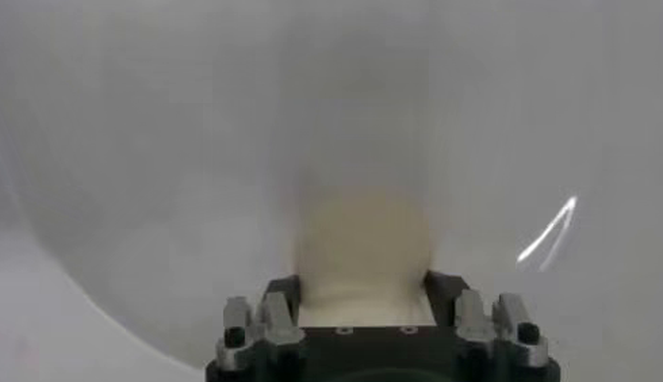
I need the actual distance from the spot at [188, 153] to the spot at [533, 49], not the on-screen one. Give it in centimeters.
20.7
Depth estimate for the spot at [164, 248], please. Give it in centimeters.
22.7
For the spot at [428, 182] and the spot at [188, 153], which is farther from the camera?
spot at [428, 182]
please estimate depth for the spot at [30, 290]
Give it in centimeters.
21.8
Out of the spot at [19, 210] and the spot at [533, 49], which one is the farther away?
spot at [533, 49]
